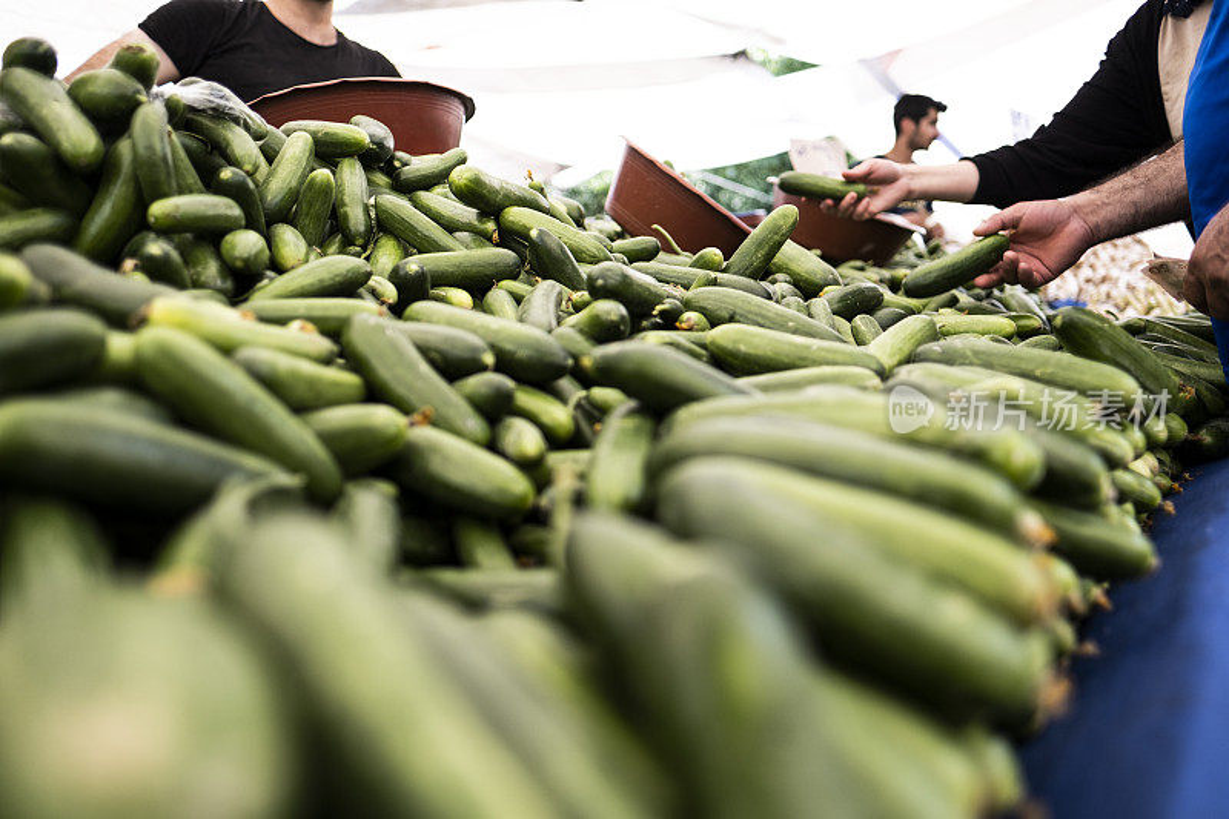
Of the plastic tub at (380, 102) and the man in background at (911, 142), the more remote from the camera is the man in background.
Along its longest axis, the plastic tub at (380, 102) measures 1.3 feet.
